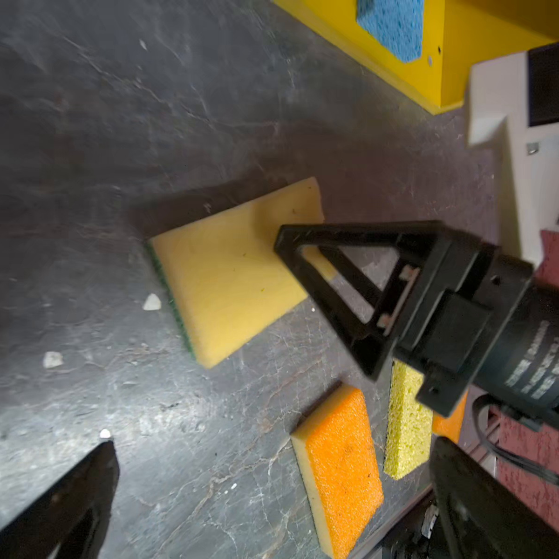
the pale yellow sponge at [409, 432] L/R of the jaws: Right.
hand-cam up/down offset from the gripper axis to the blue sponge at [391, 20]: Up by 147 mm.
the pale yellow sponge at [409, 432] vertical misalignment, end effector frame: Down by 197 mm.
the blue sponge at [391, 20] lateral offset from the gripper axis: Right by 96 mm.
